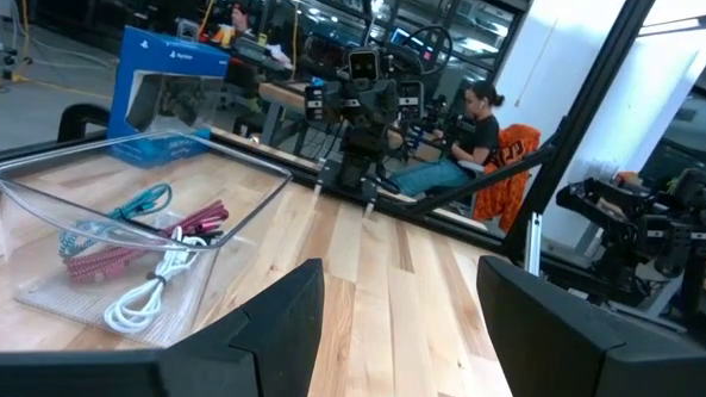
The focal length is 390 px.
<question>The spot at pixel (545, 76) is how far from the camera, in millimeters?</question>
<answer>4154 millimeters.</answer>
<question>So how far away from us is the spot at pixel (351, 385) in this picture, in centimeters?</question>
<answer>Its depth is about 32.3 centimeters.</answer>
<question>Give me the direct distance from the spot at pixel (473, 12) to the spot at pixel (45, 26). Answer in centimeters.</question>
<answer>Around 498.3 centimeters, point to point.</answer>
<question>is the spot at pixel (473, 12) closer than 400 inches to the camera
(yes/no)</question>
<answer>yes</answer>
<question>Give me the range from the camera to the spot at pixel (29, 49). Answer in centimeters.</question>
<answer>I'd estimate 413.2 centimeters.</answer>
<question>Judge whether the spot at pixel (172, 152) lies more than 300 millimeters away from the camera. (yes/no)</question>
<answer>yes</answer>
